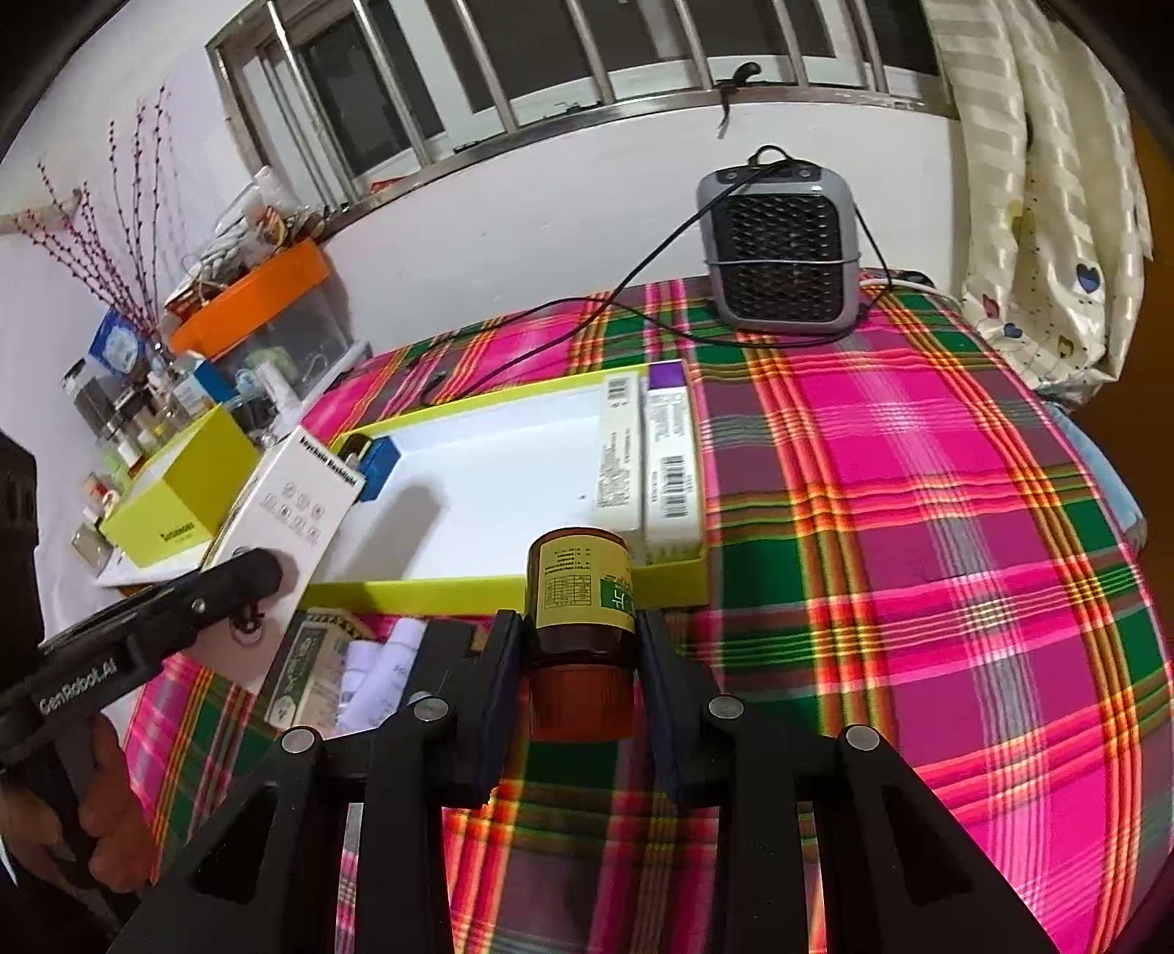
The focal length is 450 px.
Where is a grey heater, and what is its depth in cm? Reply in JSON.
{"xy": [780, 243], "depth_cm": 25.9}
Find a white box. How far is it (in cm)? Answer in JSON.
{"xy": [670, 475], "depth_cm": 19.4}
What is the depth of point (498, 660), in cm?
9.4
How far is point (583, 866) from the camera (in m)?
0.13
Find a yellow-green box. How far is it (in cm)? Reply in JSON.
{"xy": [210, 445], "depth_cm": 39.9}
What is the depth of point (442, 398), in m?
0.39
